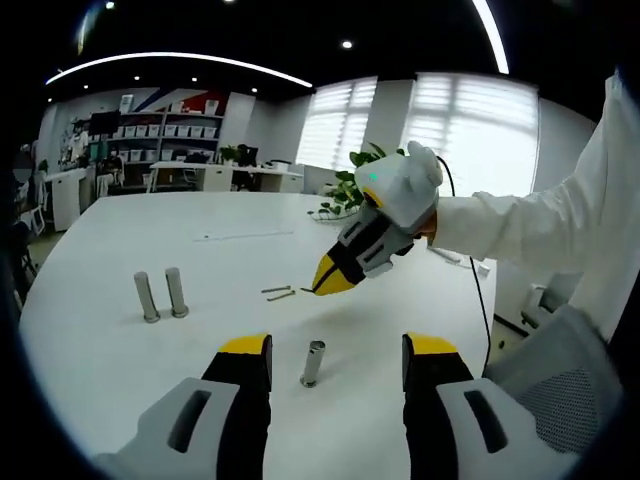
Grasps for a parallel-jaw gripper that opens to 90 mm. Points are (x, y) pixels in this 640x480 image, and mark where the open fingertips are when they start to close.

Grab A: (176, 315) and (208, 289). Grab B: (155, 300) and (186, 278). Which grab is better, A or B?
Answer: B

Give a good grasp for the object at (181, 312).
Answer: [[161, 293], [189, 288]]

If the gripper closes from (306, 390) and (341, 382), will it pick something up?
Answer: No

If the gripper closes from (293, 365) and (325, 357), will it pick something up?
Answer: Yes

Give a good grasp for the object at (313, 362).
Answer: [[285, 353], [340, 374]]

